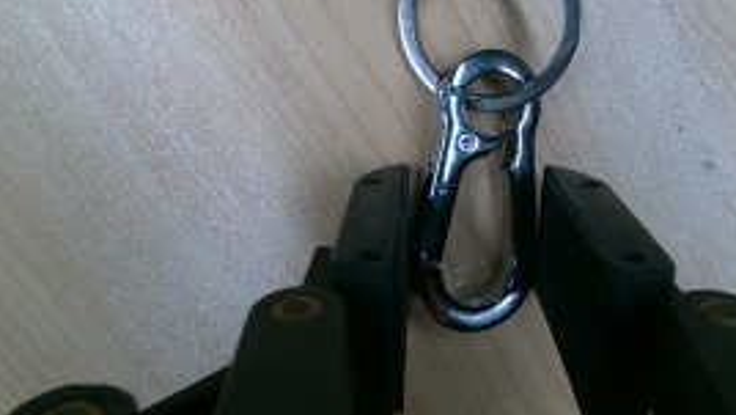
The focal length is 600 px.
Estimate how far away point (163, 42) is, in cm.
9.9
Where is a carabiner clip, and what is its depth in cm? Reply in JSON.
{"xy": [462, 147], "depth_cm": 8.9}
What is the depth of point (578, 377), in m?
0.078
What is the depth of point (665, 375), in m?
0.068
